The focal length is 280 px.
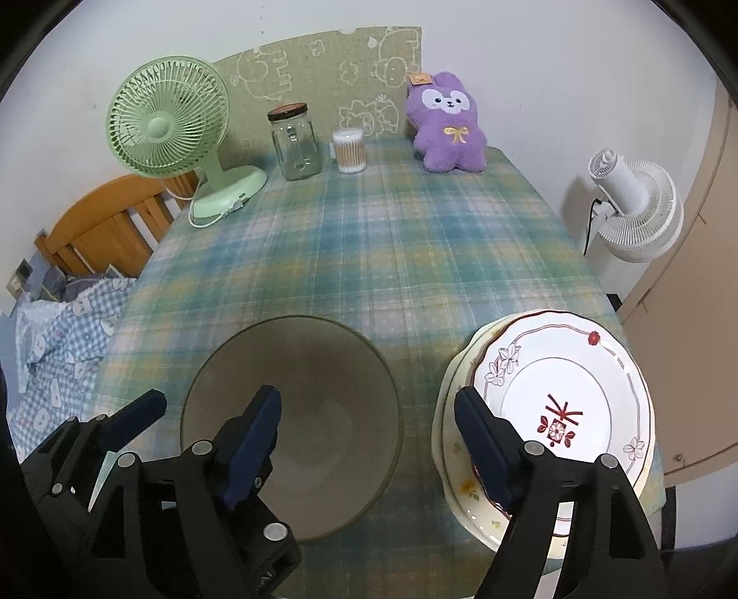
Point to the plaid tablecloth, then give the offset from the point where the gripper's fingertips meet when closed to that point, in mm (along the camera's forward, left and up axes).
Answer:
[369,258], offset (203, -2, 104)

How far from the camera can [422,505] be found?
0.592 ft

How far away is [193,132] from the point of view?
29.0cm

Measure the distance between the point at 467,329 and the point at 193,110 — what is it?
0.451 meters

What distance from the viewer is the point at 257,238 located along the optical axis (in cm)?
38.2

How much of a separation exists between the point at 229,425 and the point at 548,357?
0.762 ft

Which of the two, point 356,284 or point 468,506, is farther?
point 356,284

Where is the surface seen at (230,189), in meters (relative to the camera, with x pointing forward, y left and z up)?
(0.454, 0.259, 0.240)

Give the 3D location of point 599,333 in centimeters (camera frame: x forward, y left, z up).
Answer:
(18.5, -20.2, -1.5)

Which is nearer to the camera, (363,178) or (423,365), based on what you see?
(423,365)

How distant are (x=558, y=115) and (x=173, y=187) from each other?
954 millimetres

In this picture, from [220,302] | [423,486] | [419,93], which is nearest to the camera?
[423,486]

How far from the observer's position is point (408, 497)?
185 millimetres

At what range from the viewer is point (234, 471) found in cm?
6.6

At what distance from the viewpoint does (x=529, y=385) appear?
0.196 m

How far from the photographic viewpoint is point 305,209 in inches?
16.20

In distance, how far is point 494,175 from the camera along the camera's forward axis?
0.436 metres

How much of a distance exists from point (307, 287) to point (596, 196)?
2.875ft
